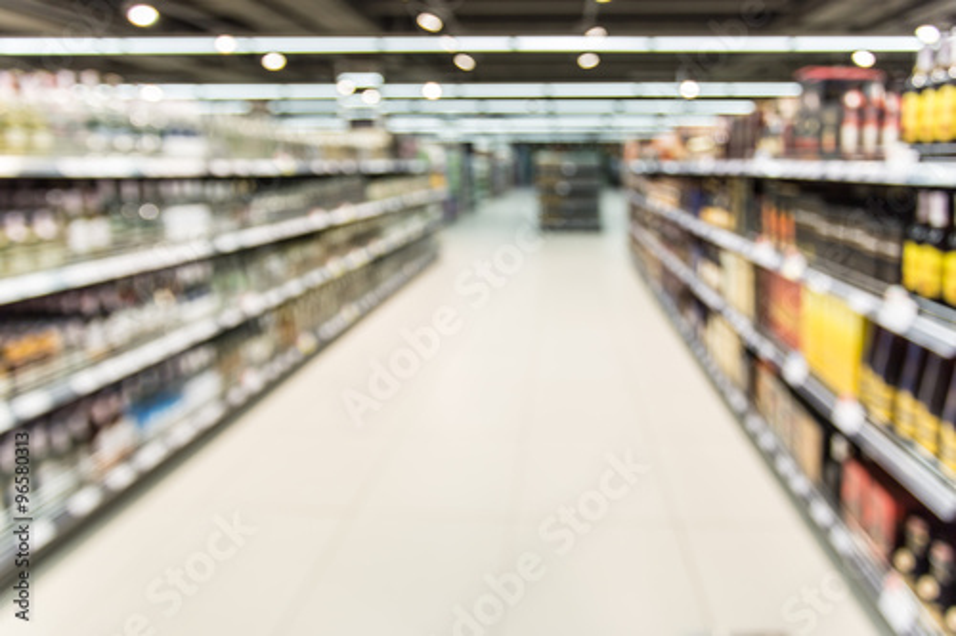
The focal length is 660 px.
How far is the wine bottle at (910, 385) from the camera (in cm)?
193.1
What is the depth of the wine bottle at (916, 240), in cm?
188.0
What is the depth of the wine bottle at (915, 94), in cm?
190.5
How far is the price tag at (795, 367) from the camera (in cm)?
272.1
